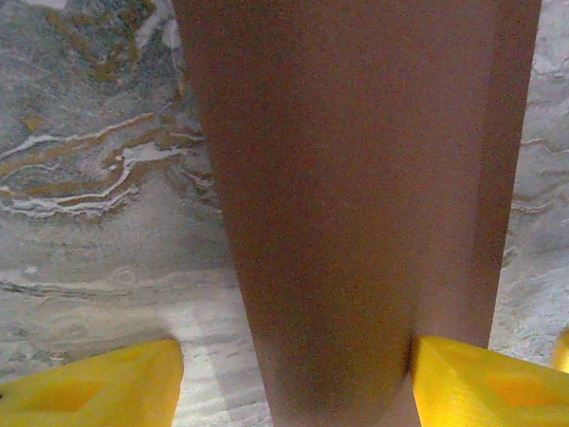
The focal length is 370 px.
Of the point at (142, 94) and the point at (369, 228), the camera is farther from the point at (369, 228).
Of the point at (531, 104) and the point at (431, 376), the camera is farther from the point at (531, 104).
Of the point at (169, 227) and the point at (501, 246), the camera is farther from the point at (501, 246).
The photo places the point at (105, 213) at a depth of 7.3cm.
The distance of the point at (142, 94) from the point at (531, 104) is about 10.3cm.
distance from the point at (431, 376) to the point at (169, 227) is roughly 6.5cm
